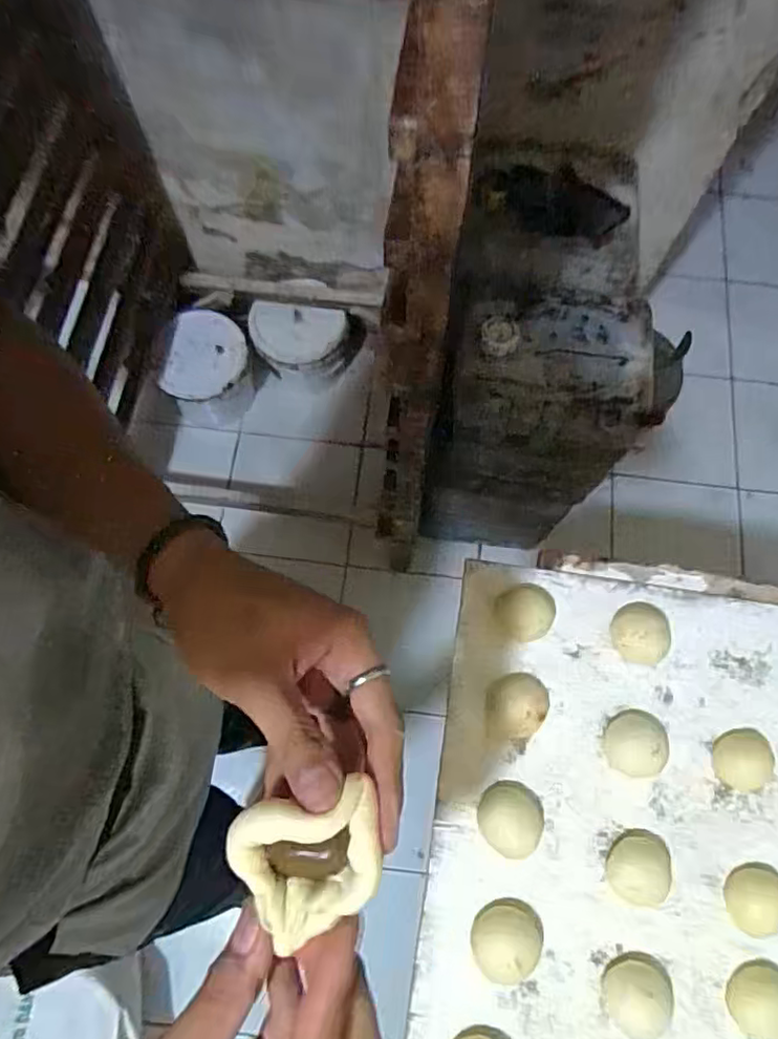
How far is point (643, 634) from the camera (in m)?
0.579
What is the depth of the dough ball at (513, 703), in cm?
57.5
